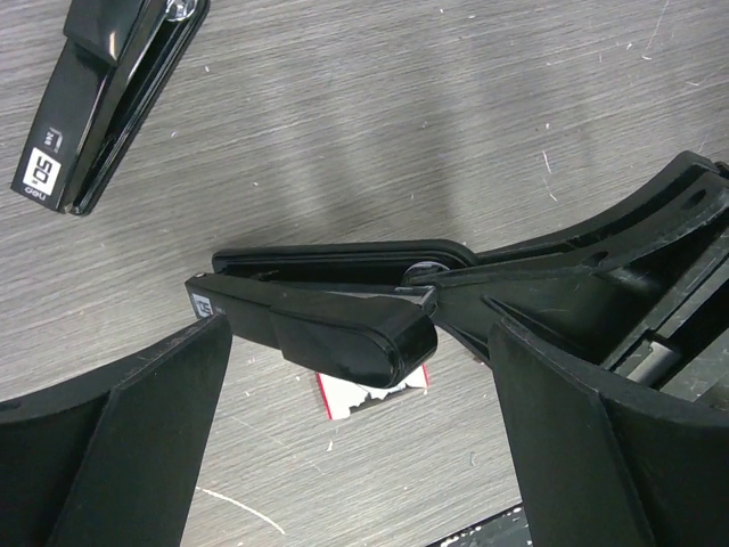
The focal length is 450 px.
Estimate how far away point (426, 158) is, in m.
0.30
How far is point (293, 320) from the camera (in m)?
0.17
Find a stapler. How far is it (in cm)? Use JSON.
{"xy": [122, 51], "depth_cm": 19.7}
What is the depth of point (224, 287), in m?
0.22
